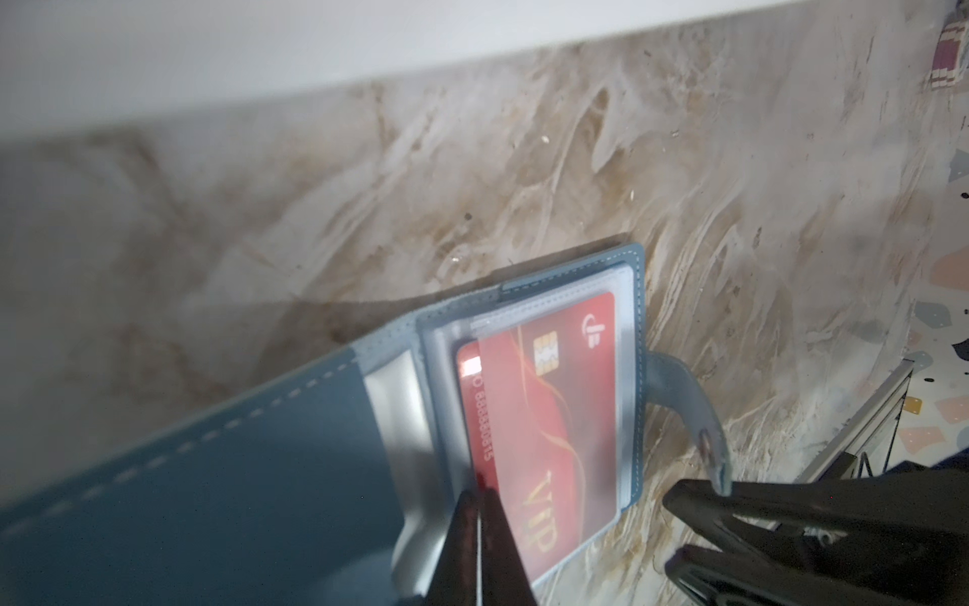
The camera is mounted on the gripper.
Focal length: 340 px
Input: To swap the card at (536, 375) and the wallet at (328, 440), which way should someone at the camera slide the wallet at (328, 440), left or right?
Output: Right
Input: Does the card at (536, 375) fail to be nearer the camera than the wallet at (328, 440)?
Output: Yes
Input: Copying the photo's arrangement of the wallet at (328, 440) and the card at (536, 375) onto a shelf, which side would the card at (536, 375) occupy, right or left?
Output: Right
